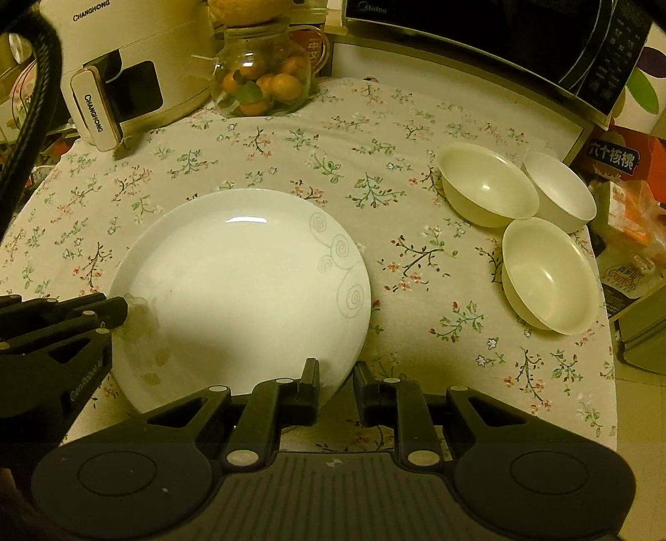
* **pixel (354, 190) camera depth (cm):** 27.9
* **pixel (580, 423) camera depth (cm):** 18.4
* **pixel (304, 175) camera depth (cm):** 28.2
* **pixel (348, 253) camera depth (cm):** 17.3
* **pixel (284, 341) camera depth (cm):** 17.1
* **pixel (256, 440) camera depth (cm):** 6.0
